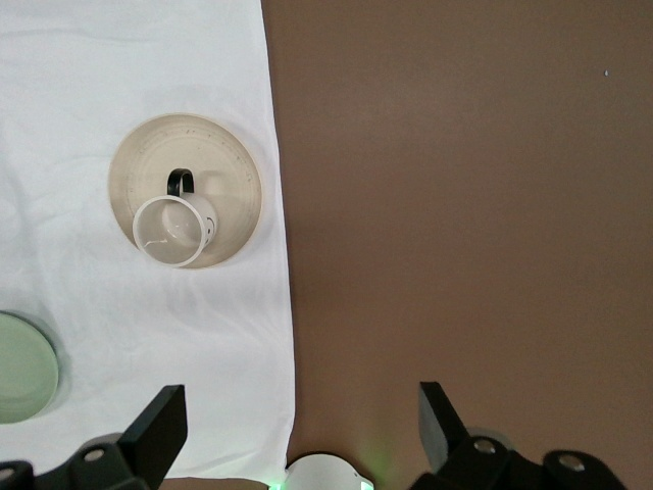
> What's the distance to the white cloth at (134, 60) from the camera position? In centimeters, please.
Estimated at 55.2 centimeters.
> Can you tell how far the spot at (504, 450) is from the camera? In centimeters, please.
It's about 10.2 centimeters away.
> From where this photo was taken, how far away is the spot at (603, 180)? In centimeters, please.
58.1 centimeters from the camera.
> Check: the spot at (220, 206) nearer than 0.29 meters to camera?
no
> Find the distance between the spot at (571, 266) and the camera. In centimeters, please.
The camera is 61.0 centimeters from the spot at (571, 266).
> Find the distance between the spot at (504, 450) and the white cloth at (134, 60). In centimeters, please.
Looks like 63.7 centimeters.
